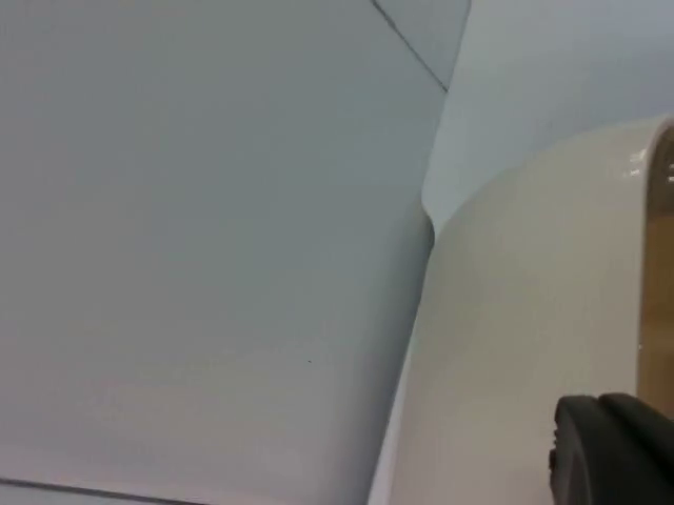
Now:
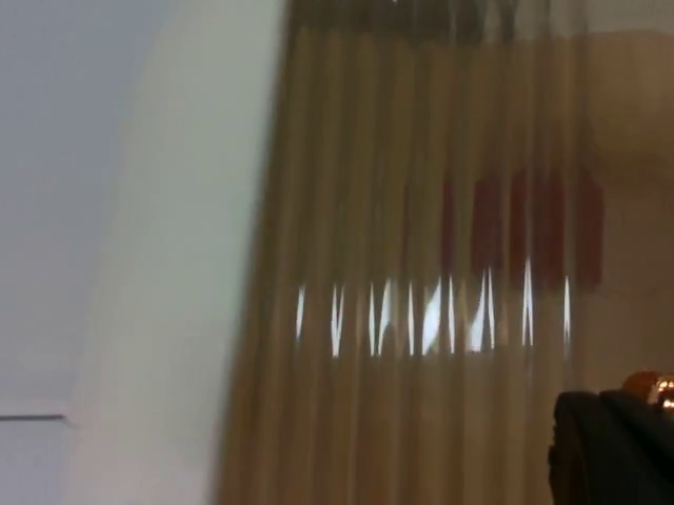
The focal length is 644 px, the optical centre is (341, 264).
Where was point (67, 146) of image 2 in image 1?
[296, 281]
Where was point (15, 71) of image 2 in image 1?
[270, 218]
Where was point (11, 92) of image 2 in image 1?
[265, 235]
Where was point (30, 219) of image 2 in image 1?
[263, 342]
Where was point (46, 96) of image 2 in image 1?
[288, 239]
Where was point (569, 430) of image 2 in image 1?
on the gripper
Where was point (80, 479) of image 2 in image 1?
out of view
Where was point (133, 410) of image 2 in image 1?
out of view
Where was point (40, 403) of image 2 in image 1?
out of view
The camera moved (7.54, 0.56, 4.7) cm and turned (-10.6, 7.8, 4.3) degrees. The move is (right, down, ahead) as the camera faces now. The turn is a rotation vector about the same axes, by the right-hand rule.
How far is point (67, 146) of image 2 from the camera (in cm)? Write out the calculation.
Match in image 1: (296, 281)
Lens distortion: small
Corrected for the turn = (296, 281) rotated by (10.6, -7.8, -4.3) degrees = (202, 167)
Parallax in x = 202 - 67 = 135 px
Pixels from centre = 202 - 341 = -139 px
Depth = (focal length × move right - pixels from centre × move ahead) / parallax = (644 × 7.54 - (-139) × 4.7) / 135 = (4855.76 - (-653.3)) / 135 = 5509.06 / 135 = 40.8 cm
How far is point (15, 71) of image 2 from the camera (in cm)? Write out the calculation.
Match in image 1: (270, 218)
Lens distortion: small
Corrected for the turn = (270, 218) rotated by (10.6, -7.8, -4.3) degrees = (167, 102)
Parallax in x = 167 - 15 = 152 px
Pixels from centre = 167 - 341 = -174 px
Depth = (focal length × move right - pixels from centre × move ahead) / parallax = (644 × 7.54 - (-174) × 4.7) / 152 = (4855.76 - (-817.8)) / 152 = 5673.56 / 152 = 37.3 cm
